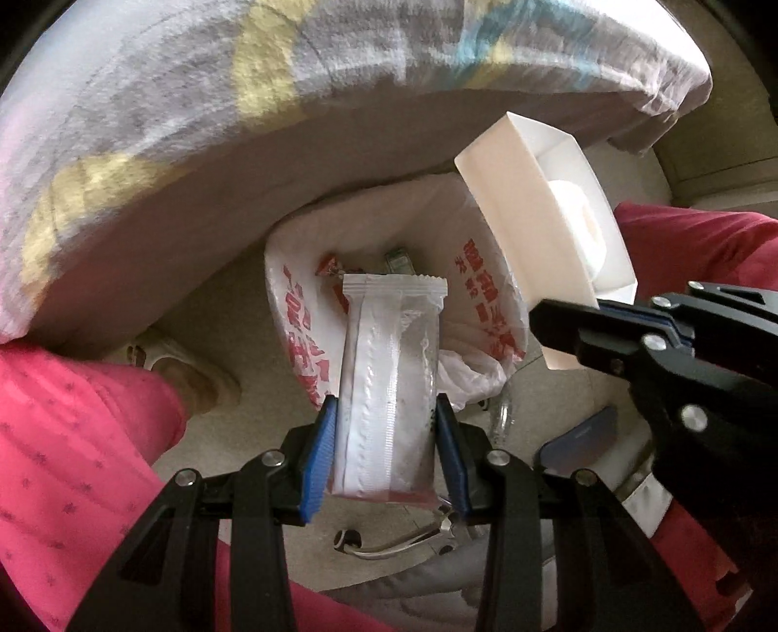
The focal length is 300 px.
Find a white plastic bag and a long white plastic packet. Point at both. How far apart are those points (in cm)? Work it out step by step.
White plastic bag: pixel (431, 216), depth: about 33.1 cm
Long white plastic packet: pixel (384, 440), depth: about 10.6 cm
Difference in the image plane: about 18.0 cm
Depth difference = 33.1 - 10.6 = 22.5 cm
Distance = sqrt(difference in the image plane^2 + depth difference^2) = sqrt(18.0^2 + 22.5^2) = 28.8 cm
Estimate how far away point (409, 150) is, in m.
0.176
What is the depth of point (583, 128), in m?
0.200
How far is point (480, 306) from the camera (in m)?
0.352
